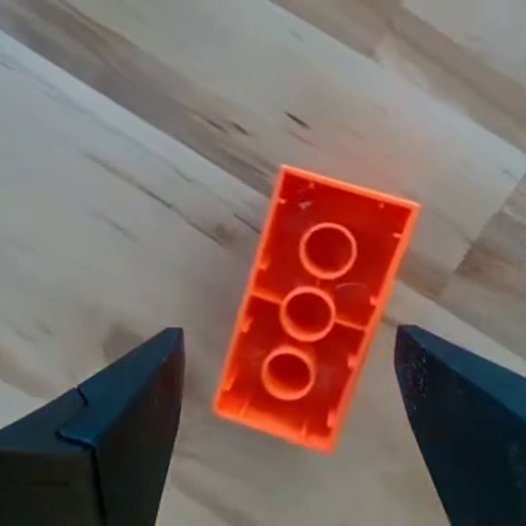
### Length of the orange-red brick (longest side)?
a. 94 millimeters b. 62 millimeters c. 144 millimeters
b

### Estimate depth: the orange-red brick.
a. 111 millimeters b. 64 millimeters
a

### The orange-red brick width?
30 millimeters.

